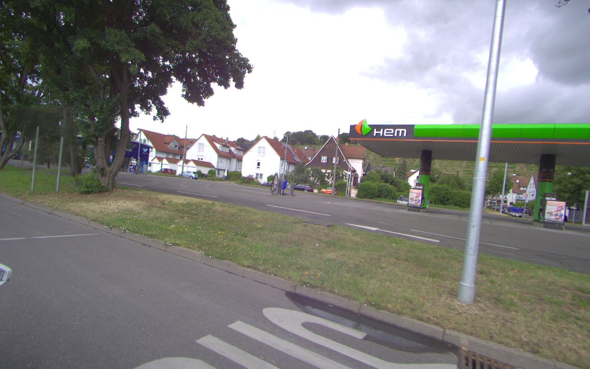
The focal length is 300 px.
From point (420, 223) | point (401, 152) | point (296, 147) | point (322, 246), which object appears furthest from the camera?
point (296, 147)

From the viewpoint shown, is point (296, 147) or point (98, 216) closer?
point (98, 216)

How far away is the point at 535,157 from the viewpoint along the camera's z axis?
2124 centimetres

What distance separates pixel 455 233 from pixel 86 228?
11.2 metres

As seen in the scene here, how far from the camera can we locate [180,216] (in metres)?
8.70

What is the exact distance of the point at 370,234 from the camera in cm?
786

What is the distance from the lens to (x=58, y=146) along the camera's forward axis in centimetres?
1123

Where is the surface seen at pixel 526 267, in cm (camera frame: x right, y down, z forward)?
(464, 145, 611)

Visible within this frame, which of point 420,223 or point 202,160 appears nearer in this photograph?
point 420,223

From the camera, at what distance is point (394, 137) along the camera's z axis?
20.5 meters

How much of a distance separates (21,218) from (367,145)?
21428mm

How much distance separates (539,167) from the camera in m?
20.2

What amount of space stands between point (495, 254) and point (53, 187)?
1547 centimetres

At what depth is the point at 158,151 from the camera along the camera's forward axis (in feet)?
247

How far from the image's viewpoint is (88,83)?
34.2 ft

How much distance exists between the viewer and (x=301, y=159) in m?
72.4

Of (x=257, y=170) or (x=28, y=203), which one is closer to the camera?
(x=28, y=203)

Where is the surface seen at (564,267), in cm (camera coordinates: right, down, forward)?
(626, 167, 708)

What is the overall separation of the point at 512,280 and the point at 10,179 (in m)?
18.5

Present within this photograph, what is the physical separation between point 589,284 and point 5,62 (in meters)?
25.1

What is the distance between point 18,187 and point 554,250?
1884 cm

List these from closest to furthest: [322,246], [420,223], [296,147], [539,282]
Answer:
[539,282]
[322,246]
[420,223]
[296,147]

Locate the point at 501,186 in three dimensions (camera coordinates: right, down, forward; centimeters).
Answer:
(3606, -113, 5333)
